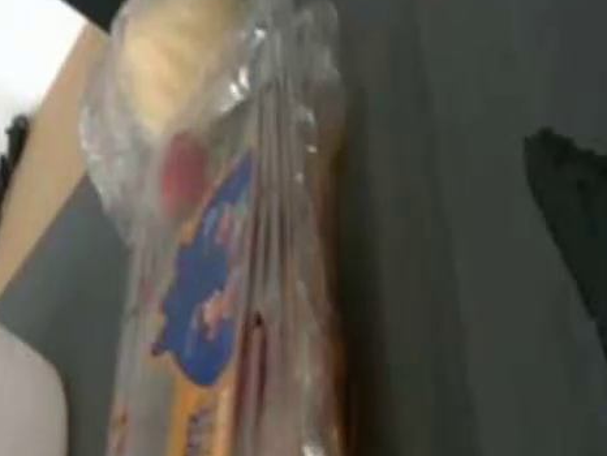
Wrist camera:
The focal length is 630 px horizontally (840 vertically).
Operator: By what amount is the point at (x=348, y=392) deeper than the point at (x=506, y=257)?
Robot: About 2.9 cm
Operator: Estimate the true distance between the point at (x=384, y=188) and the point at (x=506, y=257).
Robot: About 5.5 cm
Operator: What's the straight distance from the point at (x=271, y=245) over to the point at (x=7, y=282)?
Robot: About 50.6 cm
